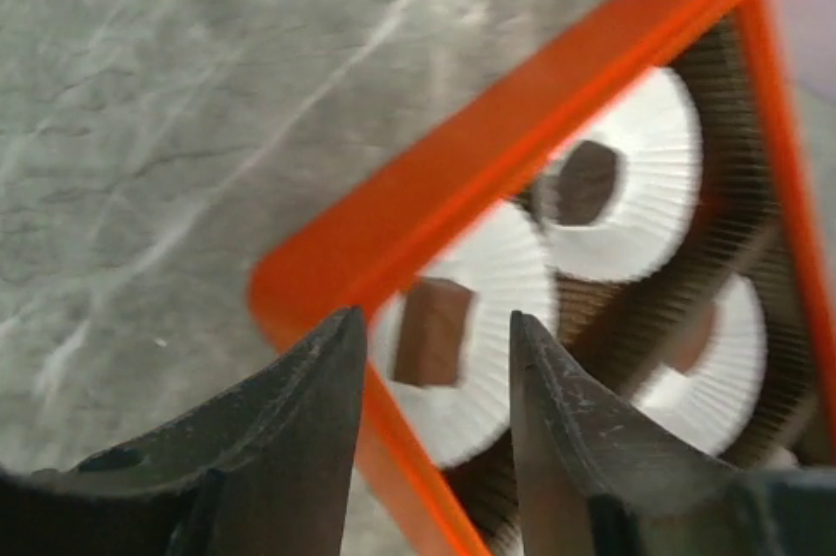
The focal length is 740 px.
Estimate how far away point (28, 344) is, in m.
0.181
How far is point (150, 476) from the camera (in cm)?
6.8
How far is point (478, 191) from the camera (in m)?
0.198
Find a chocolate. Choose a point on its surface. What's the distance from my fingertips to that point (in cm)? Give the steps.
Where the fingertips would meet: pixel (436, 326), depth ~ 14.9 cm
Chocolate: pixel (435, 302), depth ~ 24.1 cm
Forward = object depth - fingertip depth = 24.1 - 14.9 = 9.2 cm
Right of the fingertips ~ -0.4 cm
Down from the fingertips ~ 0.3 cm
Distance = sqrt(forward**2 + right**2 + down**2) = sqrt(9.2**2 + (-0.4)**2 + 0.3**2) = 9.2 cm
